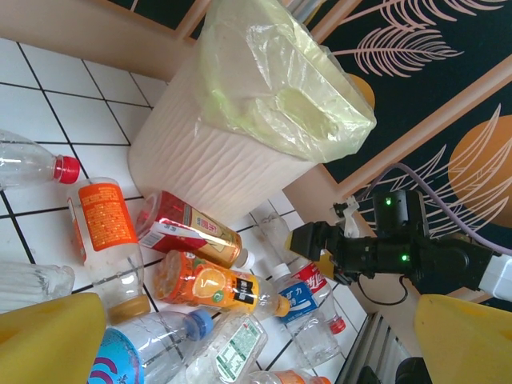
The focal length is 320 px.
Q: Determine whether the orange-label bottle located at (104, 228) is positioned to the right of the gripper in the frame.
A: no
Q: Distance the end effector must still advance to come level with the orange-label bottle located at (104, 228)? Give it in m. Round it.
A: It's 0.21 m.
